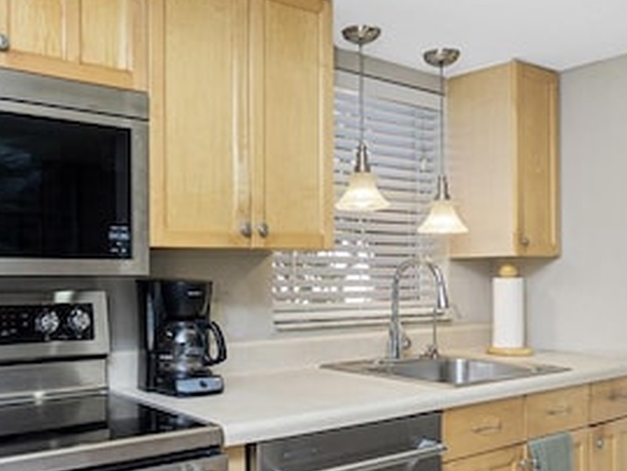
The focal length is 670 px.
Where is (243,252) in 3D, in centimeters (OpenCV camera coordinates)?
(-25, 7, 233)

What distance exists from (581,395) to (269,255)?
47.8 inches

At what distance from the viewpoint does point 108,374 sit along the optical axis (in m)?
1.89

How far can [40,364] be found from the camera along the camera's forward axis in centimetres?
171

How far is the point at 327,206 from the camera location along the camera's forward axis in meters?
2.17

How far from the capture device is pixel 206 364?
1.87 meters

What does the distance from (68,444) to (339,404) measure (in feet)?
2.36

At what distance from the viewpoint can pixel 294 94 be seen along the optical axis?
2106mm

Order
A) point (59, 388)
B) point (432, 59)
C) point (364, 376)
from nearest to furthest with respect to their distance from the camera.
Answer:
point (59, 388), point (364, 376), point (432, 59)

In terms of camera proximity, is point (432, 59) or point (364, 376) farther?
point (432, 59)

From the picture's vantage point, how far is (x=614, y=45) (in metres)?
2.81

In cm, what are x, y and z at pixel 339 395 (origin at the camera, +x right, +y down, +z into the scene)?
(6, 45, 189)

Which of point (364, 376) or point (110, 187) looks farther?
point (364, 376)

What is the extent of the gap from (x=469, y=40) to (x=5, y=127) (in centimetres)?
180

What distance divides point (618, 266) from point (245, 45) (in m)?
1.85

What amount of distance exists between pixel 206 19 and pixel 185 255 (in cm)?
73

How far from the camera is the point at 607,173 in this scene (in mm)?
2972

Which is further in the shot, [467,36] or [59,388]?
[467,36]

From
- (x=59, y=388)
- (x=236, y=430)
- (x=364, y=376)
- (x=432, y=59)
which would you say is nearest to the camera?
(x=236, y=430)

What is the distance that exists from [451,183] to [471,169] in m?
0.12

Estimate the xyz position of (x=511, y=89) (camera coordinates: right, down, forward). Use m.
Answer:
(0.80, -0.59, 2.92)

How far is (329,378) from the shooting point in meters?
2.23

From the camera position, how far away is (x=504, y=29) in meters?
2.57
